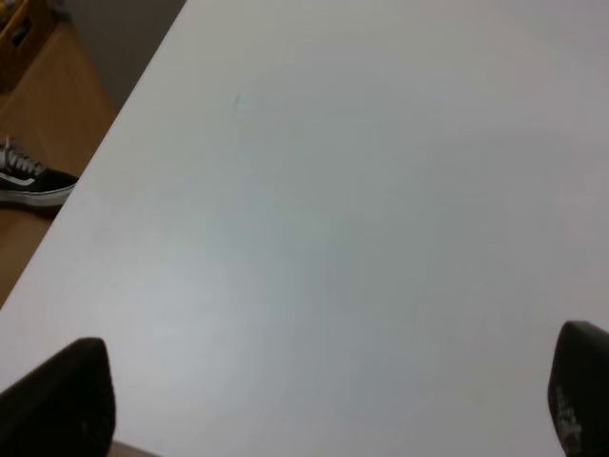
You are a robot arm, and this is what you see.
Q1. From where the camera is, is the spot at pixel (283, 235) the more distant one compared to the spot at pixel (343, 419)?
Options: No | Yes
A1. Yes

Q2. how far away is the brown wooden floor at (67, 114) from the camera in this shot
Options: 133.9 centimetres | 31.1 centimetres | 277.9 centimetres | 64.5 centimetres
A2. 133.9 centimetres

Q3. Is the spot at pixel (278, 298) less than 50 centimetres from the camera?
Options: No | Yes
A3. Yes

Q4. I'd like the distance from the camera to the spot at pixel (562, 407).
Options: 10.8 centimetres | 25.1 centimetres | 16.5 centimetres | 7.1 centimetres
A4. 10.8 centimetres

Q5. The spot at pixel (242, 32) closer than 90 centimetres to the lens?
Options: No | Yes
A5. Yes

